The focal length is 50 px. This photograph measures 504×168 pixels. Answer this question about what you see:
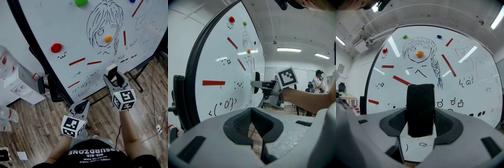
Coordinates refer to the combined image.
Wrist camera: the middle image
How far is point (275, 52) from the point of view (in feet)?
9.035

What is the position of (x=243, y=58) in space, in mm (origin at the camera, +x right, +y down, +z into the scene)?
(-42, -123, 225)

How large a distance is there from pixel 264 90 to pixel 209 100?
236 millimetres

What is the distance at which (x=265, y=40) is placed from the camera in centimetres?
216.2

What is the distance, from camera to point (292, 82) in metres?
0.140

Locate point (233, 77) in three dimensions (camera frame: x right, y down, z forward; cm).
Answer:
(-6.7, -2.5, 17.4)

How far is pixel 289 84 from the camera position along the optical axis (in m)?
0.145

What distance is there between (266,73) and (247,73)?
307.6 centimetres

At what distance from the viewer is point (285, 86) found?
5.87 inches

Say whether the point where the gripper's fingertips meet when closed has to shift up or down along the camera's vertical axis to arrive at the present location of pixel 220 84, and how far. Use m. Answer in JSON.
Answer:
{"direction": "up", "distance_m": 0.051}

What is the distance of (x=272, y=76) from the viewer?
2997 millimetres

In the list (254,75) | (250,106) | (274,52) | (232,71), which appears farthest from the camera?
(274,52)

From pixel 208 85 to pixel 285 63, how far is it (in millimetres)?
3745

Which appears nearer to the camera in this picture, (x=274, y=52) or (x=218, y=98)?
(x=218, y=98)

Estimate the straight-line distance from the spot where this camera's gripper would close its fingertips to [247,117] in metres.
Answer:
0.032

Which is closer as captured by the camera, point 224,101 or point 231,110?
point 224,101

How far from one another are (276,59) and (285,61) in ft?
2.057

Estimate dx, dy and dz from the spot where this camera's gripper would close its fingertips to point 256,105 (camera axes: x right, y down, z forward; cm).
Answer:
(4.3, 18.9, 42.8)

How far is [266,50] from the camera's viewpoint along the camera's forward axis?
8.958 feet

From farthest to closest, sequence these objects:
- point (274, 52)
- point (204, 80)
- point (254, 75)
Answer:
point (274, 52) → point (254, 75) → point (204, 80)

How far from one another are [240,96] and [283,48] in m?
2.805

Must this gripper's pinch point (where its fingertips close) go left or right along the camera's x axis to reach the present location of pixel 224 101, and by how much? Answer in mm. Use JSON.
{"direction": "left", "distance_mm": 90}

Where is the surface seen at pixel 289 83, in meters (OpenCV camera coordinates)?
(0.127, -0.001, 0.143)

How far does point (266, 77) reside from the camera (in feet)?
10.226

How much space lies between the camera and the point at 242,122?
2.80 inches

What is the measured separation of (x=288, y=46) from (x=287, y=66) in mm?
1221

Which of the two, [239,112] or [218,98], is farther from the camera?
[218,98]
